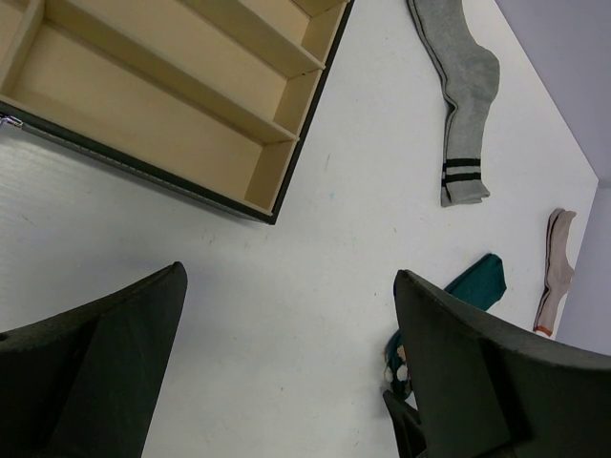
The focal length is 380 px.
| point (x=300, y=200) z-depth | 34.0 cm |
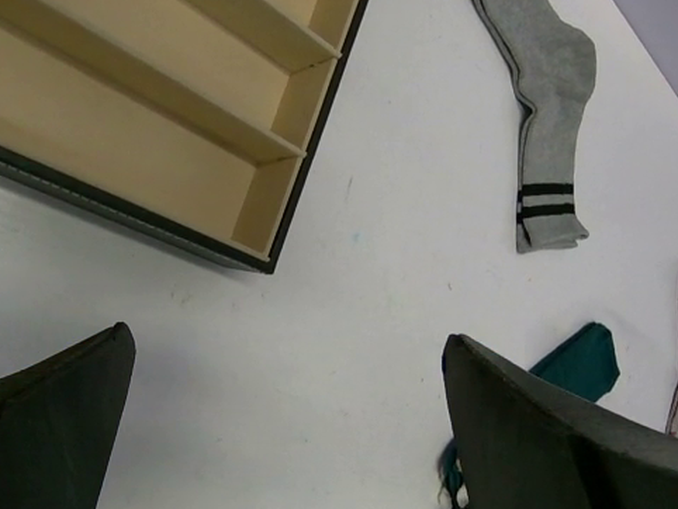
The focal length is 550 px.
| point (x=629, y=363) z-depth | 63.6 cm |
